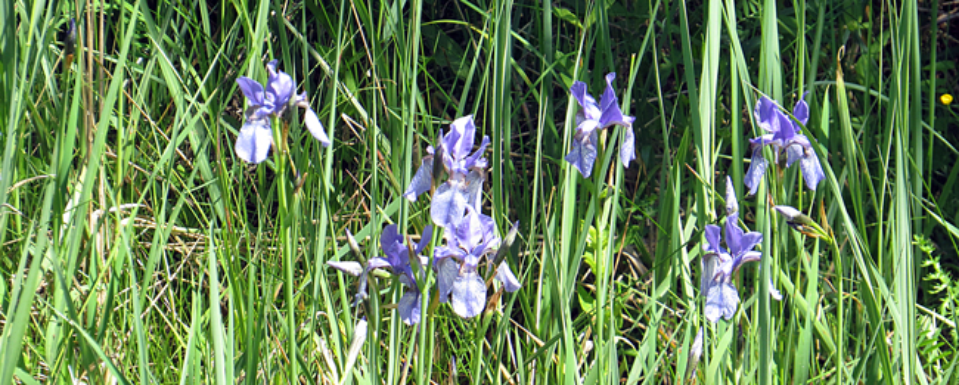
Input: What does the clump of iris flower at (726,261) measure lengthwise?
Options: 0.10 metres | 0.99 metres | 0.47 metres | 0.22 metres
Output: 0.10 metres
Input: is the clump of iris flower at (726,261) thinner than 0.03 metres across
Options: Yes | No
Output: No
Input: The purple flower cluster at (456,233) less wide than 0.27 metres?
Options: No | Yes
Output: Yes
Input: What's the z-distance of the clump of iris flower at (726,261) from the camera?
Options: 0.70 metres | 1.16 metres
Output: 0.70 metres
